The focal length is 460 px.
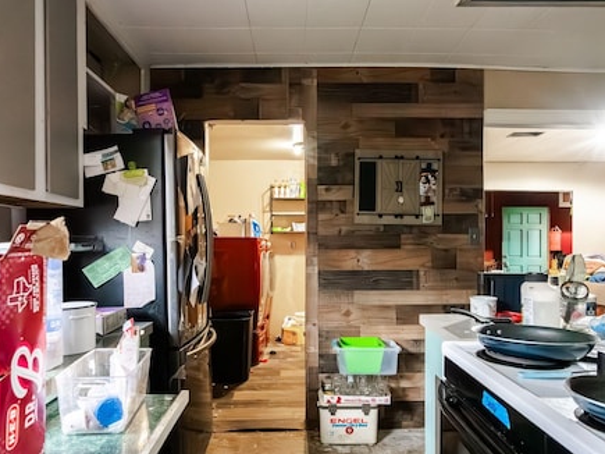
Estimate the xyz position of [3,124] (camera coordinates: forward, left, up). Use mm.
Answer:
(1471, 957, 325)

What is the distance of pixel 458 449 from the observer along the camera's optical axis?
1303mm

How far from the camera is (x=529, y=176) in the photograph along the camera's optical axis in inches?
267

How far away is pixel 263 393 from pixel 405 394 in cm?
123

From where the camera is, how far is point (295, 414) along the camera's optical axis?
3255 millimetres

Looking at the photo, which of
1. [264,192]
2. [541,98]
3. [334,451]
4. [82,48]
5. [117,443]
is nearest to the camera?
[117,443]

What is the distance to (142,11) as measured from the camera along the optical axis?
2.40 meters

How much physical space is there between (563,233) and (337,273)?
5.10 meters

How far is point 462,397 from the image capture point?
52.3 inches

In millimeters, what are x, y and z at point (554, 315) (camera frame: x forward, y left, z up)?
(1691, -926, -327)

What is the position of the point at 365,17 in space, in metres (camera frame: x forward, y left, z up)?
(2.48, -0.33, 1.10)

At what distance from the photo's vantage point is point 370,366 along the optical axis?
2828 mm

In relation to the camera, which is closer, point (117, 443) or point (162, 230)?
point (117, 443)

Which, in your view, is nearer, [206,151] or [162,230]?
[162,230]

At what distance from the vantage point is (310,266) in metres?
3.09

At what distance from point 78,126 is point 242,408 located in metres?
2.31

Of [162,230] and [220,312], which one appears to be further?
[220,312]

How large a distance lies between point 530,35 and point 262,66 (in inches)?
63.7

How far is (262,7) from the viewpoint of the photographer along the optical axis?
7.77 ft

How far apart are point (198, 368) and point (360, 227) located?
1403 mm

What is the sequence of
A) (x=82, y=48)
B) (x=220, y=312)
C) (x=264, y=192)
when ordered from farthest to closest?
1. (x=264, y=192)
2. (x=220, y=312)
3. (x=82, y=48)

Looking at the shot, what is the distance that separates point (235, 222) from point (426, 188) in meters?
2.53

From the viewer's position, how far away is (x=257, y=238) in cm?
447
